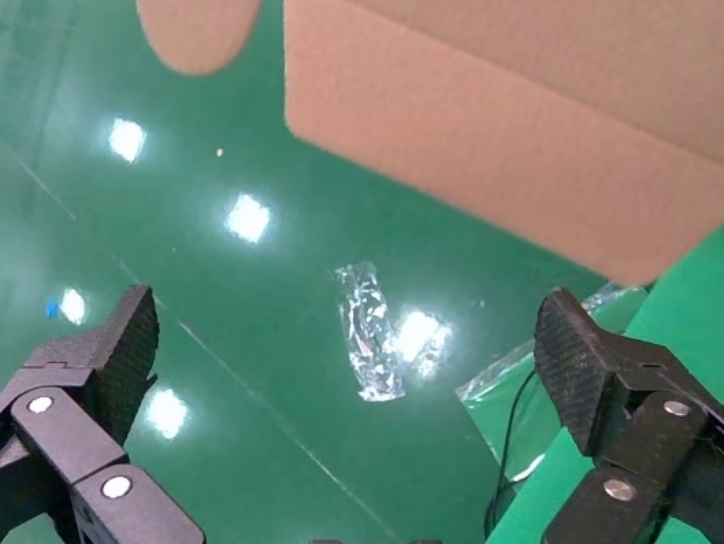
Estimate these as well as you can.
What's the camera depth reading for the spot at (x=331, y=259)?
Approx. 41.4 centimeters.
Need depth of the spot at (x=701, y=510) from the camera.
Approx. 10.9 centimeters.
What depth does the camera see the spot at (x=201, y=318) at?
Approx. 49.7 centimeters.
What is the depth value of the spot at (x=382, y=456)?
Approx. 37.3 centimeters.
